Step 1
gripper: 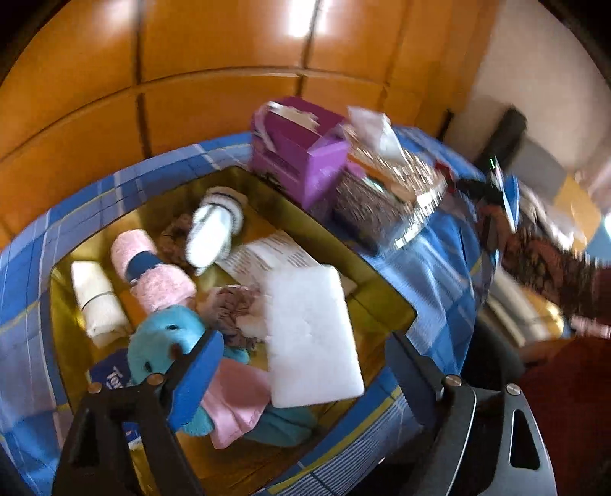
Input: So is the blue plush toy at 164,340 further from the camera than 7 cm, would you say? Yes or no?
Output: Yes
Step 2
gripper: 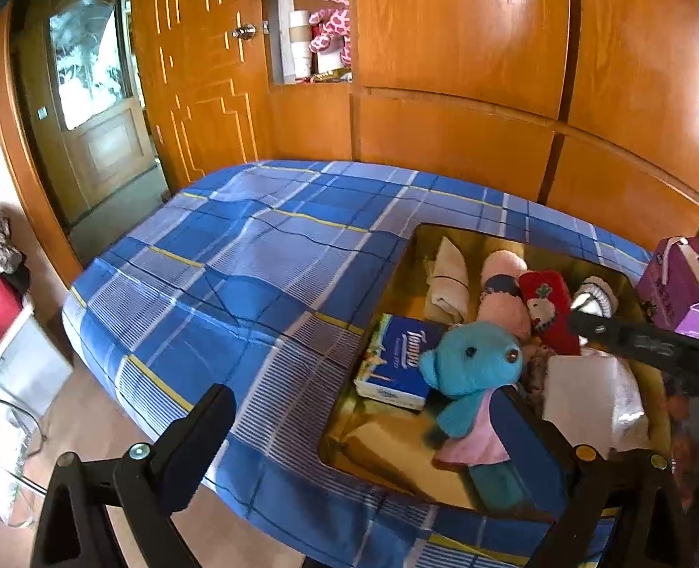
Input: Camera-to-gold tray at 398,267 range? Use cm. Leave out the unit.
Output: 28.6
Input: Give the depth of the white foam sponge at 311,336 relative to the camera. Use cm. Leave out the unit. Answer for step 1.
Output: 13.6
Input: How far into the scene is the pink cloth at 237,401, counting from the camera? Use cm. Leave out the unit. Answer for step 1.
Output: 13.0
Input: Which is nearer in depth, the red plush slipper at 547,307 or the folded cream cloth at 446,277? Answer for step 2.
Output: red plush slipper
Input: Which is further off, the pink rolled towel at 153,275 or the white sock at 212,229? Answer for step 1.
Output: white sock
